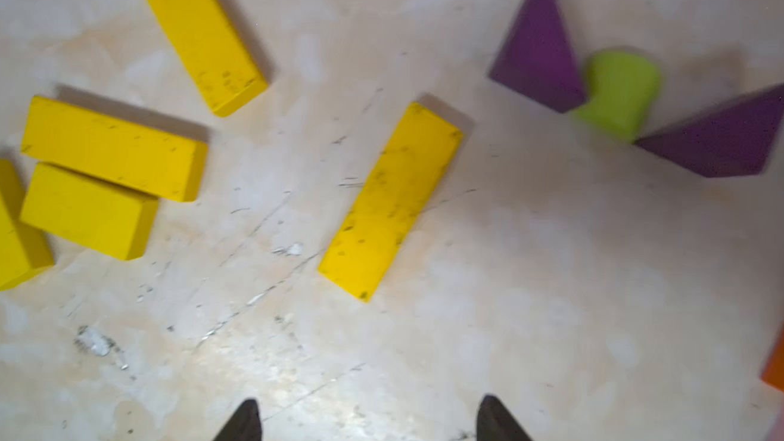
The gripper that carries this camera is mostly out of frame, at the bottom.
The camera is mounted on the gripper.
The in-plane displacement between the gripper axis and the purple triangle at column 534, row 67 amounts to 7.7 cm to the right and 5.8 cm up.
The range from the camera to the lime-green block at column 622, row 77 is 18.6 cm.
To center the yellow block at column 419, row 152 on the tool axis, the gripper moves 2.9 cm to the right and 2.1 cm up.
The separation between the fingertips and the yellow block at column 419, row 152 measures 12.7 cm.
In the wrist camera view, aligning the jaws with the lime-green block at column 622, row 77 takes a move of 12.1 cm to the right and 5.3 cm up.
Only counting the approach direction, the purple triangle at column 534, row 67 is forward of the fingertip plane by 12.2 cm.
